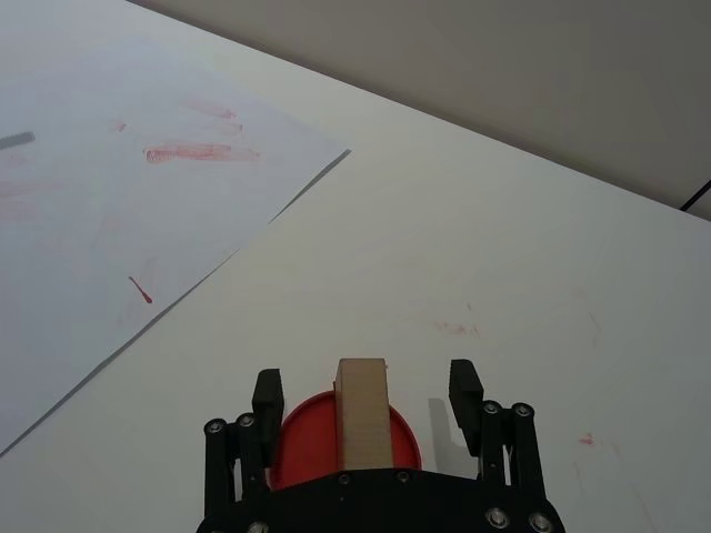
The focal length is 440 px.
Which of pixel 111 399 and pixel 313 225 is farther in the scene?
pixel 313 225

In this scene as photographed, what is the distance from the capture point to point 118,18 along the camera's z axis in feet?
1.260

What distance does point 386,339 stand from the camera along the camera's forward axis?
24.4 centimetres

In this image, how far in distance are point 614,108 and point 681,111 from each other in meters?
0.044

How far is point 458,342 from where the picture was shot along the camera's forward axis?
0.817ft

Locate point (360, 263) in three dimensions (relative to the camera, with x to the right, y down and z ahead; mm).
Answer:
(2, -2, 270)

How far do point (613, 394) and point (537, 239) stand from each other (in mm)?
111

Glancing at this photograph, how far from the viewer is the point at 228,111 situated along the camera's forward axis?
32.9cm

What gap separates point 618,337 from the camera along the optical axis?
0.268m

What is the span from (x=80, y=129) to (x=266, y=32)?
0.596 ft

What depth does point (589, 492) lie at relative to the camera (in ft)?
0.694

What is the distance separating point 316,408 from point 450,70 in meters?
0.290

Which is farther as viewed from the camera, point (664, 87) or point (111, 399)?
point (664, 87)

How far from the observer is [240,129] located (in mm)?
319

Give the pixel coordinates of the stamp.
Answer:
(364, 412)

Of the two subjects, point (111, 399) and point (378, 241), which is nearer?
point (111, 399)

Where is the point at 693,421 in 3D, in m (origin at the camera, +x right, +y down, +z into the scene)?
(0.189, 0.087, 0.244)

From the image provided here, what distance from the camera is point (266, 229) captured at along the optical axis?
0.274m
